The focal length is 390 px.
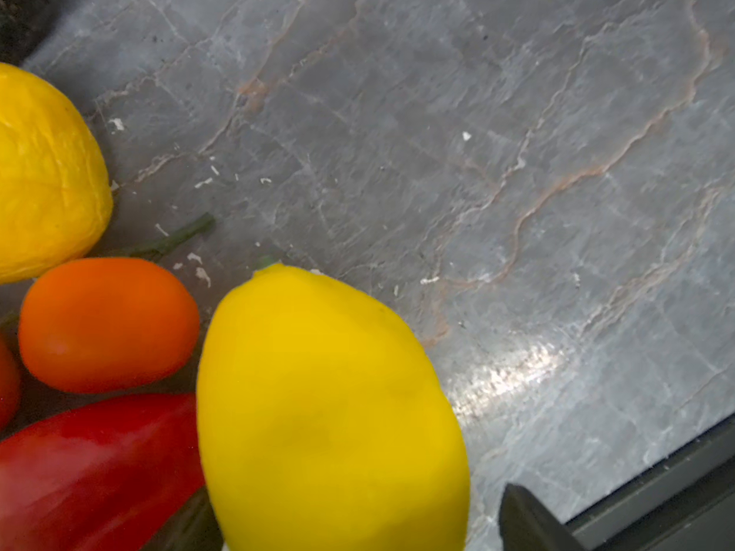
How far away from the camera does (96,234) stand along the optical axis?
117 mm

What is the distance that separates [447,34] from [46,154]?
130 mm

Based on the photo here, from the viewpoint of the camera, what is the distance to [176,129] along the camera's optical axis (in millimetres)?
137

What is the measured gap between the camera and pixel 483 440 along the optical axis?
0.138 m

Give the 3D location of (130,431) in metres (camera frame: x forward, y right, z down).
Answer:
(0.102, -0.062, 0.038)

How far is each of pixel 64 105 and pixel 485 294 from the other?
0.140 metres

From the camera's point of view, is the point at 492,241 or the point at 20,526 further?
the point at 492,241

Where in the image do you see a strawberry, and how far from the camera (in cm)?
[65,500], 9.0 cm

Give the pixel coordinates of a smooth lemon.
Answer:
(328,444)

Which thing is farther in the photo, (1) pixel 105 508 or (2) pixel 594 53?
(2) pixel 594 53

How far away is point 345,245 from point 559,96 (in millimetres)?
92

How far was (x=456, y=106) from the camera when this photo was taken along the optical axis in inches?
5.57

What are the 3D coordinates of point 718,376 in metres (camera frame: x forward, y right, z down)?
(0.142, 0.126, 0.034)

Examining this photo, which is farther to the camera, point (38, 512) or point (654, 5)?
point (654, 5)

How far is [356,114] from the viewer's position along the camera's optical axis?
140mm

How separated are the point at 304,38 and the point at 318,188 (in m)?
0.050

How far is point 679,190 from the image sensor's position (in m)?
0.144

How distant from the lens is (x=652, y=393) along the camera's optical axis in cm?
14.1

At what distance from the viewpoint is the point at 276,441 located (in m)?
0.074
